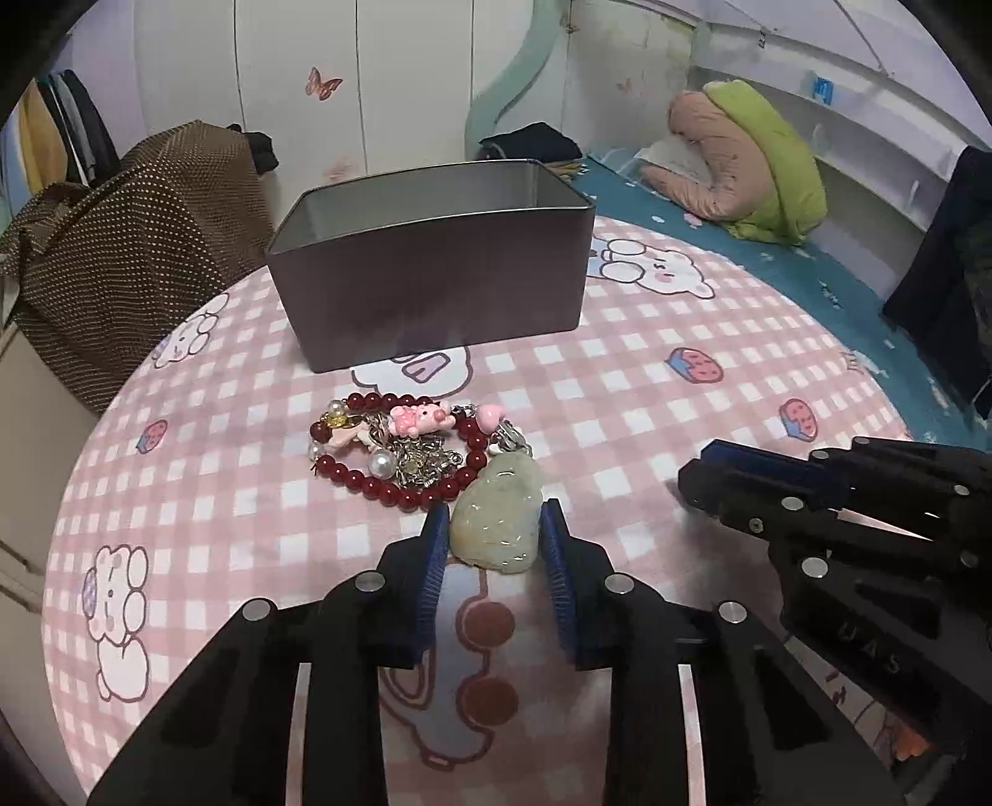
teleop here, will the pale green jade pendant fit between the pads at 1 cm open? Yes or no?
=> No
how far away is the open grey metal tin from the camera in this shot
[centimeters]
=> 15.6 cm
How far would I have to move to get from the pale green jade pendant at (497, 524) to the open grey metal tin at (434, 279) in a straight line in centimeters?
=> 10.4 cm
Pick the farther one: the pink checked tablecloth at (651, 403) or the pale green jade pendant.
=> The pink checked tablecloth
